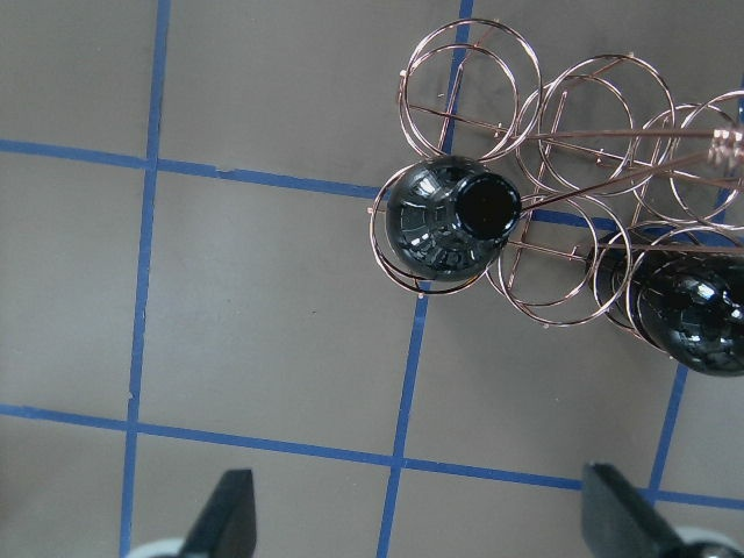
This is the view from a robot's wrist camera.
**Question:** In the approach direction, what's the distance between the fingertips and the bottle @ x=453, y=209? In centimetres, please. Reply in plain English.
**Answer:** Projected onto the approach axis, the distance from the fingertips to the bottle @ x=453, y=209 comes to 5.3cm.

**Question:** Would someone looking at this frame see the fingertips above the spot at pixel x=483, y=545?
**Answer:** Yes.

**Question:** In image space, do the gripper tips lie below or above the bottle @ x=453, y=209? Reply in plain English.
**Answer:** The gripper tips appear below the bottle @ x=453, y=209 in the 2D image.

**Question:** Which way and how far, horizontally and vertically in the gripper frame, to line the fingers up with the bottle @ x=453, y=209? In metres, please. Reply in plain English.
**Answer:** The alignment correction needed for the bottle @ x=453, y=209 in gripper coordinates is 0.018m to the right and 0.081m up.

